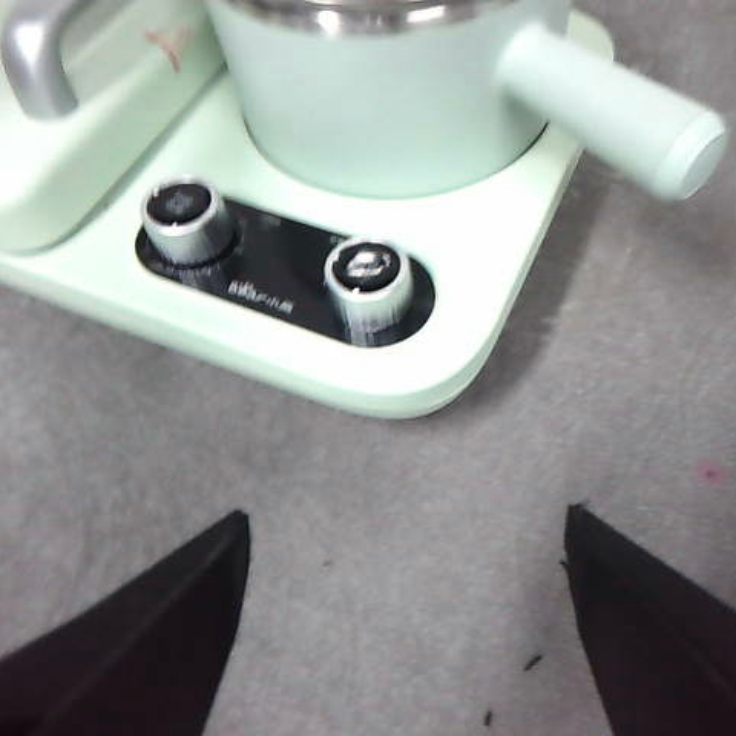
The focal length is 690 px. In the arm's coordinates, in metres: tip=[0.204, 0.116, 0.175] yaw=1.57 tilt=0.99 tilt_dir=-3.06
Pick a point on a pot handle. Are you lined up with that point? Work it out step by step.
Pot handle: at (641, 126)
Where the gripper would land if lowered straight down: (455, 698)
Error right in the picture: about 0.074 m
Error up in the picture: about 0.152 m
Picture right, in the arm's axes = (cos(yaw), sin(yaw)) = (cos(1.57), sin(1.57)) = (0.001, 1.000)
Picture up, in the arm's axes = (-sin(yaw), cos(yaw)) = (-1.000, 0.001)
Move = error right * picture right + error up * picture up = 0.074 * (0.001, 1.000) + 0.152 * (-1.000, 0.001) = (-0.152, 0.074) m
Goal = tip + move = (0.204, 0.116) + (-0.152, 0.074) = (0.052, 0.190) m
Length of the move = sqrt((-0.152)^2 + 0.074^2) = 0.169 m
Lined up (within 0.02 m)? 0.169 >= 0.02, so no
